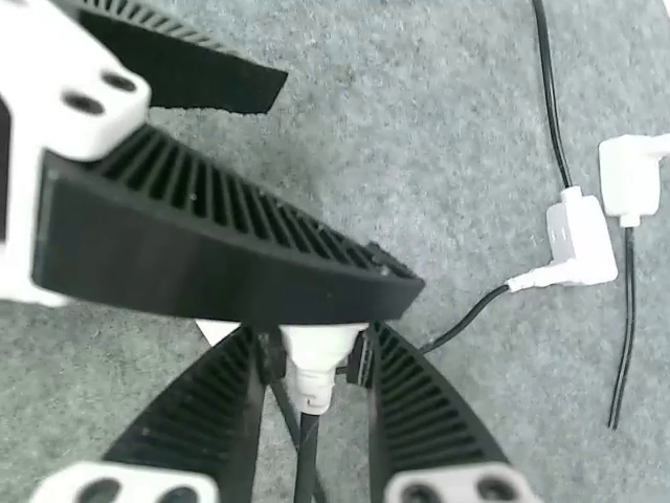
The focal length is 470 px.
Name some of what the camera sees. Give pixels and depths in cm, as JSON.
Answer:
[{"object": "white two-prong plug", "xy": [315, 368], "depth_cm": 12.1}]

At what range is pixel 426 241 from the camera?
10.05 inches

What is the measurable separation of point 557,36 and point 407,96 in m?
0.117

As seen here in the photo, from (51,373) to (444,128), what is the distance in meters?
0.225

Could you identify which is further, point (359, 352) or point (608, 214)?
point (608, 214)

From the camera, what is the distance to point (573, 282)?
0.877 ft

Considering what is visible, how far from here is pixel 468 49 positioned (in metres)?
0.275

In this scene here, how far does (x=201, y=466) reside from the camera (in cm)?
8.1

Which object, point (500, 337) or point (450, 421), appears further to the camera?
point (500, 337)

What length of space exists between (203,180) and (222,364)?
47 mm

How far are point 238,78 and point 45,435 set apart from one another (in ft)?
0.535

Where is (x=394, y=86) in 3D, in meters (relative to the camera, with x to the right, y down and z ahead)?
(0.027, -0.090, 0.257)

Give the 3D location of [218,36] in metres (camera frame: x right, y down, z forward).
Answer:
(-0.061, -0.104, 0.229)

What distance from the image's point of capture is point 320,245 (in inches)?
3.33

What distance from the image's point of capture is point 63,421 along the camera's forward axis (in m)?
0.195

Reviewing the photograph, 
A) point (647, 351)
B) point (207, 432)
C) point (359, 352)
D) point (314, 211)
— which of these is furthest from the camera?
point (647, 351)

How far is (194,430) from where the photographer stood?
0.287 feet

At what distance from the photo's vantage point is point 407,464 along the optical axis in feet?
0.272
